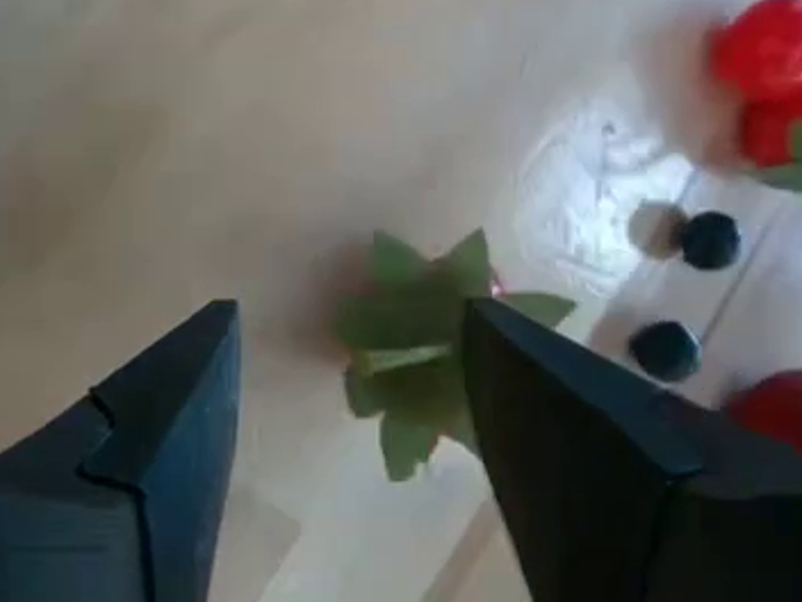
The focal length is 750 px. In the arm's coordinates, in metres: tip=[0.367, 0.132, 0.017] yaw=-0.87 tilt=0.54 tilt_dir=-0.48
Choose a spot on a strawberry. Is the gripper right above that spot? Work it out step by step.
Strawberry: pixel (420, 347)
Spot straight below the gripper: (283, 301)
Error right in the image ≈ 0.015 m
Error up in the image ≈ -0.004 m
Image right, in the arm's axes = (cos(yaw), sin(yaw)) = (cos(-0.87), sin(-0.87)) = (0.645, -0.764)
Image up, in the arm's axes = (-sin(yaw), cos(yaw)) = (0.764, 0.645)
Move = error right * image right + error up * image up = 0.015 * (0.645, -0.764) + (-0.004) * (0.764, 0.645) = (0.007, -0.014) m
New position = tip + move = (0.367, 0.132) + (0.007, -0.014) = (0.374, 0.118) m
Length of the move = sqrt(0.007^2 + (-0.014)^2) = 0.016 m
Lined up (within 0.02 m)? 0.016 < 0.02, so yes
